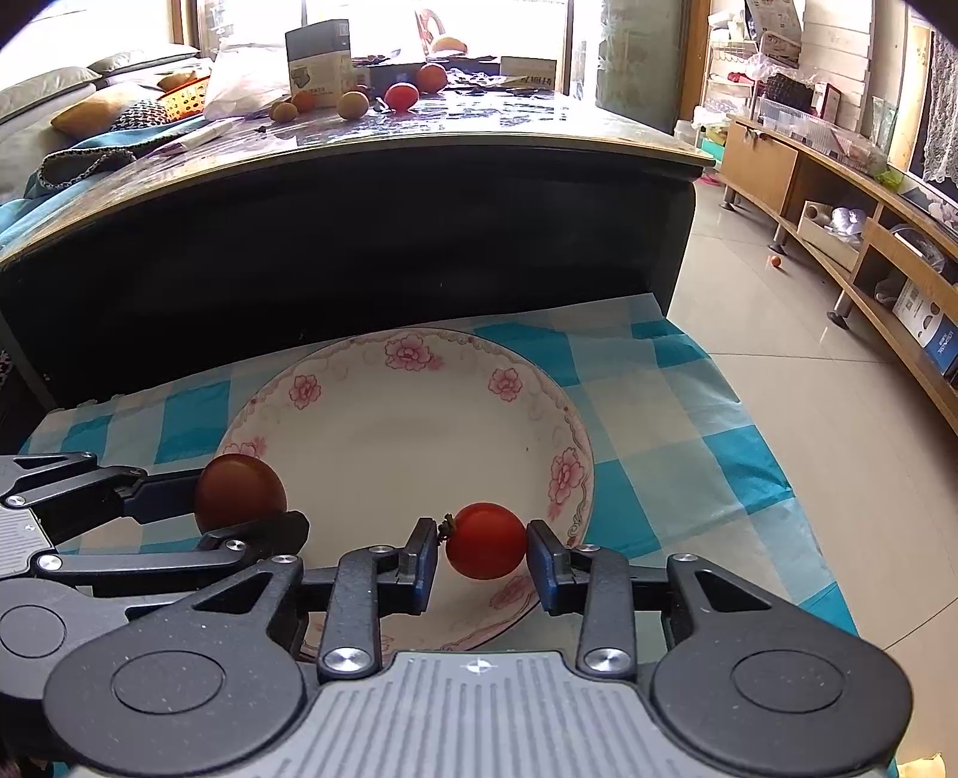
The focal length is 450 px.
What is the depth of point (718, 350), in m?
0.780
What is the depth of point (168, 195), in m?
0.198
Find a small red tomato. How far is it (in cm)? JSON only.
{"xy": [487, 541], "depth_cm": 13.3}
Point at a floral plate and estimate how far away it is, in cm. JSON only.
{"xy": [384, 430], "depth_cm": 23.4}
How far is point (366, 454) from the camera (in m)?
0.226
